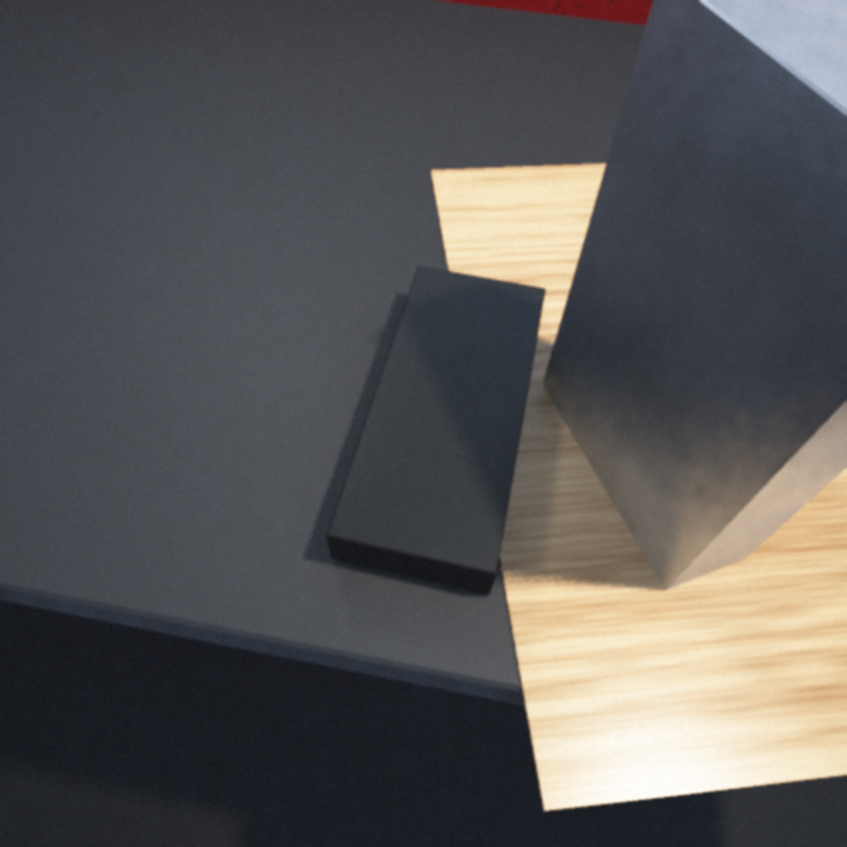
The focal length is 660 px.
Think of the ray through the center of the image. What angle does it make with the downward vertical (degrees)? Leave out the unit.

34

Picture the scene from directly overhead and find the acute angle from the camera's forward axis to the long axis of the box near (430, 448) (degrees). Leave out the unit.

11

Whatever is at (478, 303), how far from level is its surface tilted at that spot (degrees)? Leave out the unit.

0

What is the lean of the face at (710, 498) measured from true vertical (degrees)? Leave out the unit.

0

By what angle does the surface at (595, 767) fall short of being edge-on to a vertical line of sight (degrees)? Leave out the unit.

90

